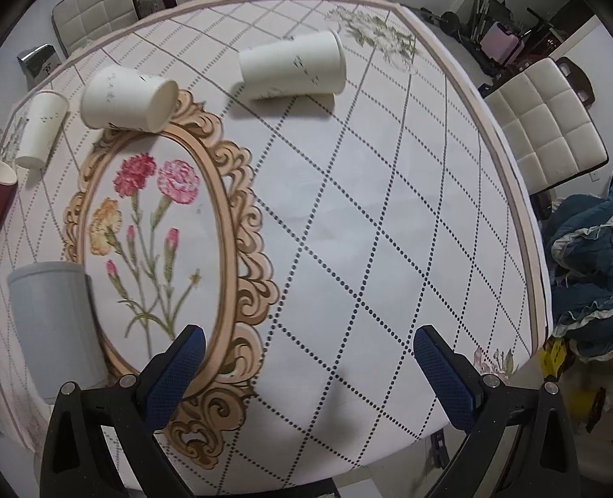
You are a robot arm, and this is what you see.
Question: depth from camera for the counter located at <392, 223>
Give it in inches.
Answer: Estimated at 8.3 in.

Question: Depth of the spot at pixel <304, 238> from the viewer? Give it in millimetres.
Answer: Looks like 198 mm.

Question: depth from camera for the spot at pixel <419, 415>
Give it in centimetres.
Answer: I'd say 18.4 cm.

